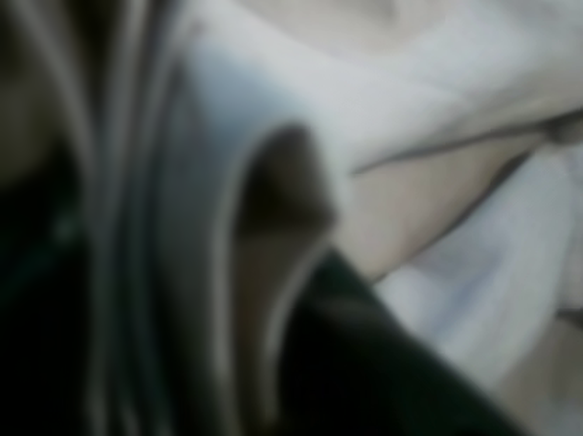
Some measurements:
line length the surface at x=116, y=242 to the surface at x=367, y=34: 9 cm
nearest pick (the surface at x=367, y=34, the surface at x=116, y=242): the surface at x=116, y=242
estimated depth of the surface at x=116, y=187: 9 cm
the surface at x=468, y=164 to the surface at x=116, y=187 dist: 11 cm
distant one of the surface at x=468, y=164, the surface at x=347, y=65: the surface at x=468, y=164
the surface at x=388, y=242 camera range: 17 cm
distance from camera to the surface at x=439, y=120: 17 cm
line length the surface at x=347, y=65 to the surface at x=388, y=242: 4 cm
